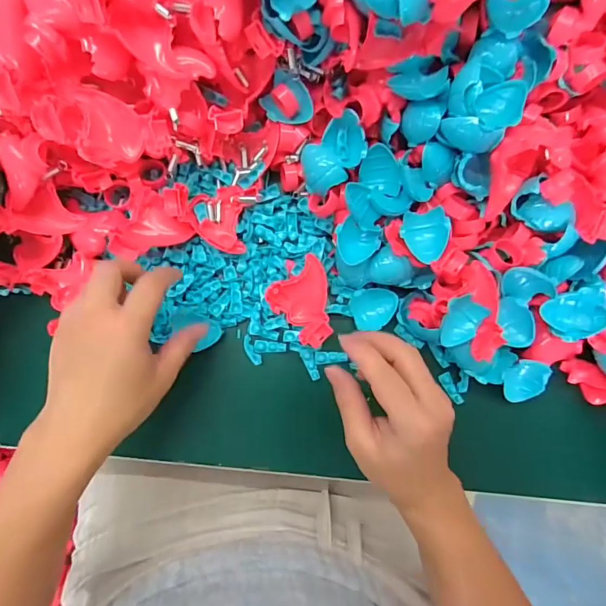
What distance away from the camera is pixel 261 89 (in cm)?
35.0

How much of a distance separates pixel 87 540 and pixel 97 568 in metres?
0.042

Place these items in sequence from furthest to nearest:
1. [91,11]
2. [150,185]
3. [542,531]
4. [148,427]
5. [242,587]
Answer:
[542,531], [148,427], [150,185], [242,587], [91,11]

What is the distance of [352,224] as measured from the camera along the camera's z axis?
1.202 ft

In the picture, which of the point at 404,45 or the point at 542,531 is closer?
the point at 404,45

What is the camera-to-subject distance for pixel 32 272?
0.365 metres

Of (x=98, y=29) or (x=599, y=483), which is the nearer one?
(x=98, y=29)

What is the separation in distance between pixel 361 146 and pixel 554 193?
0.154 meters

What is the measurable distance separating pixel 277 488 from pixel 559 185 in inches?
14.84

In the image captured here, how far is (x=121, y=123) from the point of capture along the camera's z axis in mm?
333

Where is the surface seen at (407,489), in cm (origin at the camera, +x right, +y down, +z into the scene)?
(7.3, 12.9, 29.3)

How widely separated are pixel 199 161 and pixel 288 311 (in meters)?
0.158

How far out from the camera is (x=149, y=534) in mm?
399

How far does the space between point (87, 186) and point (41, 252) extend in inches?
3.20

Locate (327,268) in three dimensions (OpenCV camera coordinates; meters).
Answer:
(0.023, -0.031, 0.387)

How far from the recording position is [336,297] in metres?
0.398

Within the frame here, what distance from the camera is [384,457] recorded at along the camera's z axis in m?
0.282

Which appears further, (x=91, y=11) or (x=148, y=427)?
(x=148, y=427)

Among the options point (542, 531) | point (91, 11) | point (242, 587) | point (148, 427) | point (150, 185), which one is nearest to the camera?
point (91, 11)

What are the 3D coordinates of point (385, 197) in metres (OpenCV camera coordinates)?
(0.073, -0.094, 0.376)

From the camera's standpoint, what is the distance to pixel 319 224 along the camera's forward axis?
385 millimetres

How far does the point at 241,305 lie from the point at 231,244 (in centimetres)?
5.7

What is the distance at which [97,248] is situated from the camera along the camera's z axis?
367mm
